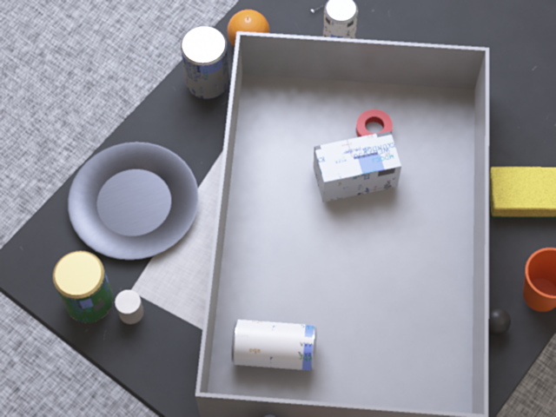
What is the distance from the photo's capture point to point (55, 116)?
290.5cm

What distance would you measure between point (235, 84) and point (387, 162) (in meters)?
0.27

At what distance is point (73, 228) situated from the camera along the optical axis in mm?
1849

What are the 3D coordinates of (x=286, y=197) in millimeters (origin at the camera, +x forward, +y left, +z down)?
(1867, -13, -17)

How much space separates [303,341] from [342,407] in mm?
133

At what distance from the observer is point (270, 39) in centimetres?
186.8

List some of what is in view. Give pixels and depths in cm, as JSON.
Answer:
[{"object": "plate", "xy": [133, 201], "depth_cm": 186.4}, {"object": "can", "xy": [274, 345], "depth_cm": 169.2}]

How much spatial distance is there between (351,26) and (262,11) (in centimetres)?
21.4

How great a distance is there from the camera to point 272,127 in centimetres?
192.3

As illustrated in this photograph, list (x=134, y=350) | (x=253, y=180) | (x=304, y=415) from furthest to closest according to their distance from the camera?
(x=253, y=180)
(x=134, y=350)
(x=304, y=415)

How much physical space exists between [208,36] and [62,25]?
124.9cm

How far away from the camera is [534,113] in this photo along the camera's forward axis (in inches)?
76.21

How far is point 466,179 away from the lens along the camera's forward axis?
1.88 m

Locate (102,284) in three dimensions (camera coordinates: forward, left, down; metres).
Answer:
(1.697, 0.255, 0.110)

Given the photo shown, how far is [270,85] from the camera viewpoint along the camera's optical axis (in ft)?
6.42

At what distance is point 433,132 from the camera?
6.290ft

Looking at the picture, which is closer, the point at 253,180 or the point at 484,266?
the point at 484,266

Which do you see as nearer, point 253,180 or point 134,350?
point 134,350
